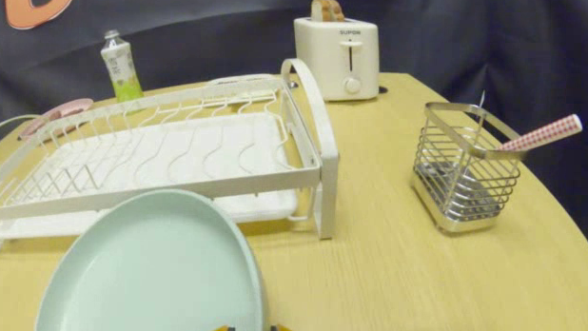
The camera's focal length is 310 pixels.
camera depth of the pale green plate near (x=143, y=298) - 163 mm
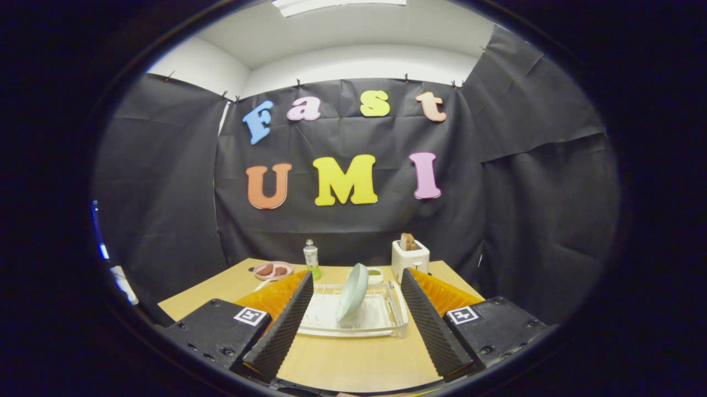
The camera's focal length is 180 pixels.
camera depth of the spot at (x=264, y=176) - 942 mm
